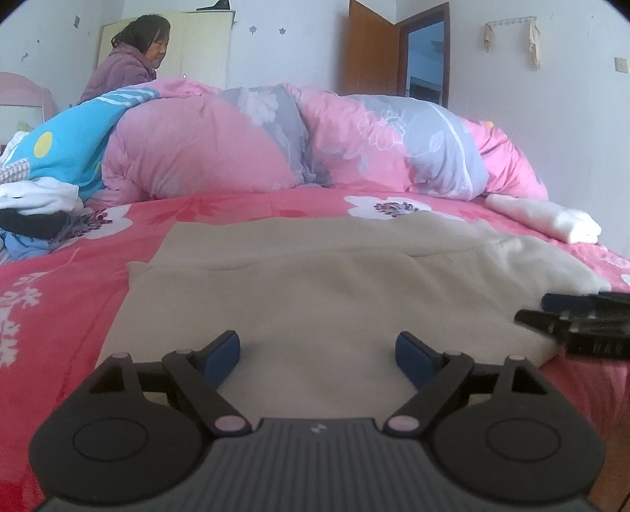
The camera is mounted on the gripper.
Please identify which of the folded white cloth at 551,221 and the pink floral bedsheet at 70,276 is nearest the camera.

The pink floral bedsheet.

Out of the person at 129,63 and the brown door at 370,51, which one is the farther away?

The brown door.

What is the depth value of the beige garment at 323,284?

19.2 cm.

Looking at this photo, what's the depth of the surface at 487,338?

15.4 cm.

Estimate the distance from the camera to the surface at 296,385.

12.3 cm.

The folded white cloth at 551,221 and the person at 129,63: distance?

136.2 cm.

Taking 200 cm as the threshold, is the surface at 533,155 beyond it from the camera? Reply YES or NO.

NO.

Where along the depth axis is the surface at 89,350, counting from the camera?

13.8 cm.

